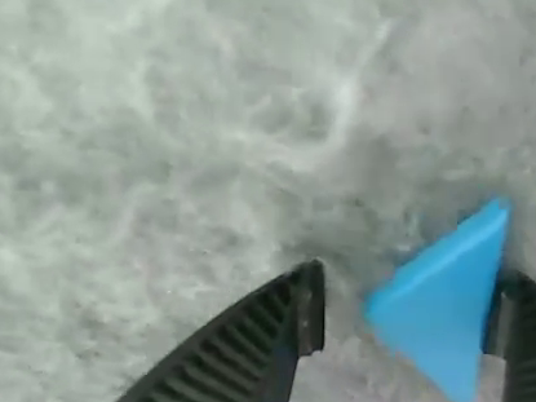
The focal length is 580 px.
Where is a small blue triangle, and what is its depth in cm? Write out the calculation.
Position in the image: (426, 314)
Opposite edges: (385, 285), (490, 305)
Size in the image = √((490 - 385)² + (305 - 285)²) = 107 px
Actual size ≈ 2.2 cm
Distance from the camera = focal length · actual size / size in the image = 580 · 2.2 / 107 = 11.9 cm
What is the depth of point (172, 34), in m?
0.102
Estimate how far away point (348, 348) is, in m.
0.131
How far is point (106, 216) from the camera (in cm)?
11.7
